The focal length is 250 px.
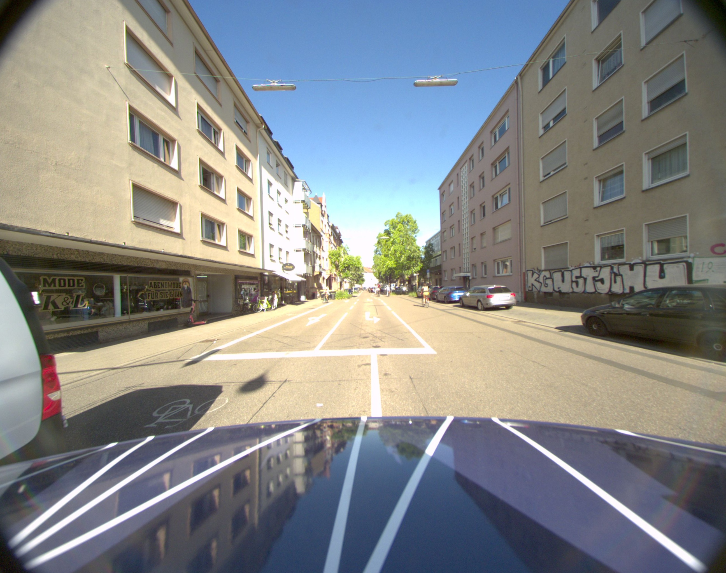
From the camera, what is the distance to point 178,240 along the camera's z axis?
11220 mm

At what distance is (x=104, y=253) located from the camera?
24.0 ft

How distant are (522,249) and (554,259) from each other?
300 centimetres

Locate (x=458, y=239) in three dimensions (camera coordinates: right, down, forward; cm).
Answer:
(1126, -593, 3062)

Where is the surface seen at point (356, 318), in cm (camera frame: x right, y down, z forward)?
(-42, 155, 1359)

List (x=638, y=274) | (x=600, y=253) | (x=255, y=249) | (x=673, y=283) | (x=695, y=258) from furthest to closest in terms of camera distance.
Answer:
(x=255, y=249) → (x=600, y=253) → (x=638, y=274) → (x=673, y=283) → (x=695, y=258)

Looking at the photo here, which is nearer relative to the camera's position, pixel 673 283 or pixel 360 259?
pixel 673 283

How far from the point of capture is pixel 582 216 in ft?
42.1

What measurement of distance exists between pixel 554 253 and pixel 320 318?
1412cm

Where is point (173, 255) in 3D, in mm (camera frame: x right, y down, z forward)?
(-8190, -1458, 10934)

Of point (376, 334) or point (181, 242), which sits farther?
point (181, 242)

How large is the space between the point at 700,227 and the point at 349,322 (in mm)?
12789

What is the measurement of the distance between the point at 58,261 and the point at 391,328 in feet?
33.1

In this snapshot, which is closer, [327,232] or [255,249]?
[255,249]

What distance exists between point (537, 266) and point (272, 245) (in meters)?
20.3

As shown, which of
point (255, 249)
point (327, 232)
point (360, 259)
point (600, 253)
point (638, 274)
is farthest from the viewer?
point (327, 232)

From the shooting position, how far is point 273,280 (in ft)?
74.8

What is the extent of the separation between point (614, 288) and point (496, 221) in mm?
11433

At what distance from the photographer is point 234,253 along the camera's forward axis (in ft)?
52.2

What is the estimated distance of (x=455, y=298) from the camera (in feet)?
66.8

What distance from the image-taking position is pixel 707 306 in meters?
4.97

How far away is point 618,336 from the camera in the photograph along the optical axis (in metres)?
6.68

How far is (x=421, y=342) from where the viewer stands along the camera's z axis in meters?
7.37
